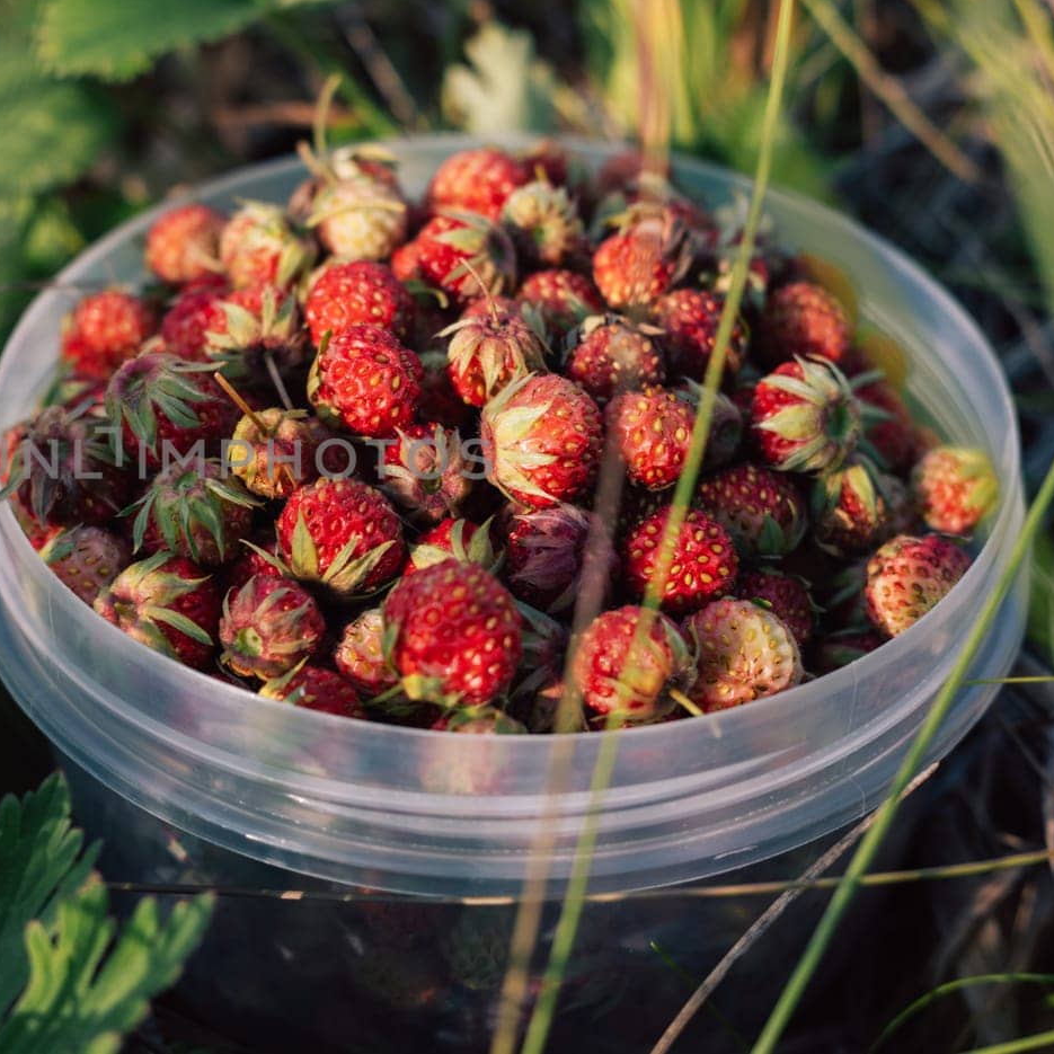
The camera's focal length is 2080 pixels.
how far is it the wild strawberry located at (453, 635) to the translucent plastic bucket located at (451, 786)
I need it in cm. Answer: 1.7
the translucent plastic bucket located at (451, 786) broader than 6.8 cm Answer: yes
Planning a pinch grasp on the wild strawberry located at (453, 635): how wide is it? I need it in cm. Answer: 1.5
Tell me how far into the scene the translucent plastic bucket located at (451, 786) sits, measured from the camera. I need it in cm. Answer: 21.9
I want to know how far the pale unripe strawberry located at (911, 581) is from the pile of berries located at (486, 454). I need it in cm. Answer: 5.1
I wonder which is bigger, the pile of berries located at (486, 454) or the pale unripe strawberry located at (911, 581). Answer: pile of berries
